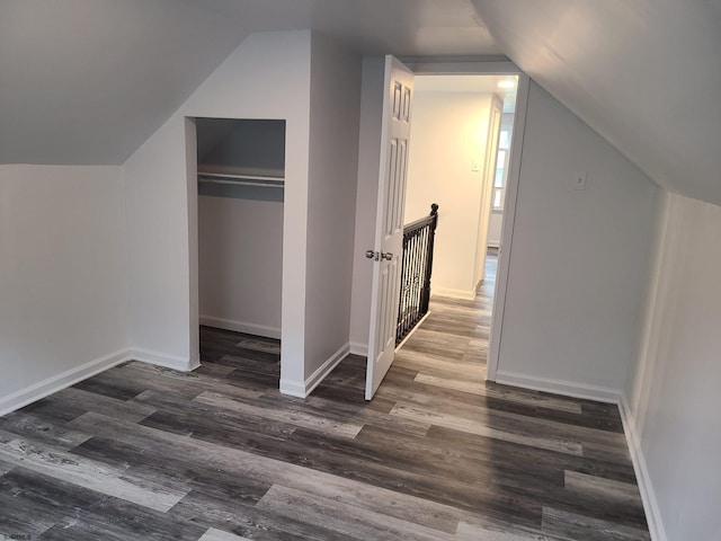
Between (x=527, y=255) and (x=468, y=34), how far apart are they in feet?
4.53

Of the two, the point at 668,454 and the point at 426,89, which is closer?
the point at 668,454

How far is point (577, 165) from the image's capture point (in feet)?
10.2

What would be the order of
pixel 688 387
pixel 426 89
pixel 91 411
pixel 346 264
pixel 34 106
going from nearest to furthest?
pixel 688 387 → pixel 34 106 → pixel 91 411 → pixel 346 264 → pixel 426 89

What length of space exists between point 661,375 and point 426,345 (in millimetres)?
1996

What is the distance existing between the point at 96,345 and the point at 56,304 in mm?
435

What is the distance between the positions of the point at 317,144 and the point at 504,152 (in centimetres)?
644

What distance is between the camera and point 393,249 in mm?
3375

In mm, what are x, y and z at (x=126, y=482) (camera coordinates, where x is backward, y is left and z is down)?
(-2322, 1052, 956)

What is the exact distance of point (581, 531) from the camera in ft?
7.06

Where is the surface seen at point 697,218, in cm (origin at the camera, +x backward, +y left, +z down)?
(-213, -139, -22)

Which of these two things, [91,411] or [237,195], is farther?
[237,195]

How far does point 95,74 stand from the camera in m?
2.45

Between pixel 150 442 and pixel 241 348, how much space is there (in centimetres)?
132

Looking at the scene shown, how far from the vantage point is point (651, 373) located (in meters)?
2.56

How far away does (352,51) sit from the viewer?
3301 mm

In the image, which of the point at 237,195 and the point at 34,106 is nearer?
the point at 34,106

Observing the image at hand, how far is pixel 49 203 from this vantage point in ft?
9.58

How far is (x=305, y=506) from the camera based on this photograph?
7.30ft

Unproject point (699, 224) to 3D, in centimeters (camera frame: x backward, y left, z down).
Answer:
(-210, -138, -19)

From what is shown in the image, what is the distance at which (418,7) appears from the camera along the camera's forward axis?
90.7 inches

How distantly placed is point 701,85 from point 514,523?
191cm

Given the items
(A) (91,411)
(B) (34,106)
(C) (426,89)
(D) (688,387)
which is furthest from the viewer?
(C) (426,89)
